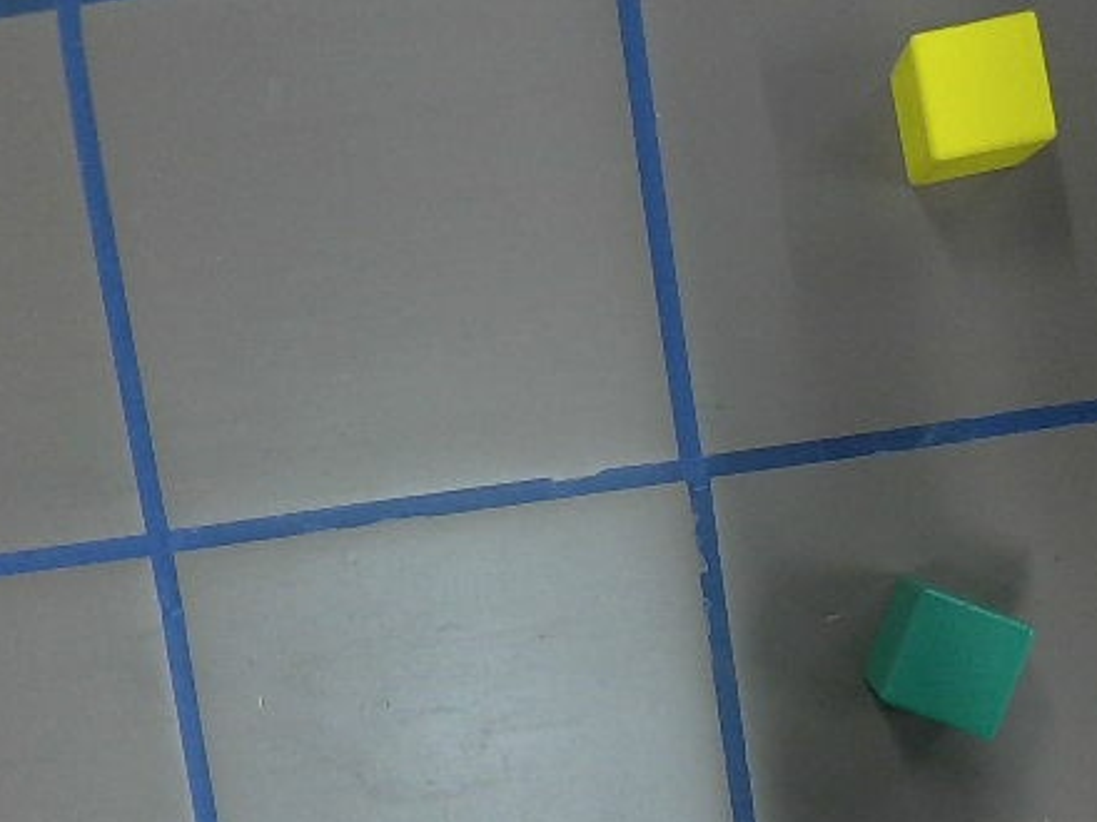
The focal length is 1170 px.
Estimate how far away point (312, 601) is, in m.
0.517
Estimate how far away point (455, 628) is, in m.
0.518
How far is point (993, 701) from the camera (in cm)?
46.6
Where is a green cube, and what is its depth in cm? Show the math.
Pixel: (948, 658)
Opposite edges: (876, 632), (1016, 687)
Apparent size = sqrt((1016 - 876)^2 + (687 - 632)^2) = 150 px
Real size ≈ 6.1 cm
Distance = focal length * real size / apparent size = 1170 * 6.1 / 150 = 47.6 cm
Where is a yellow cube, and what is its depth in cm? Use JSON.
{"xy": [971, 95], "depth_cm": 44.6}
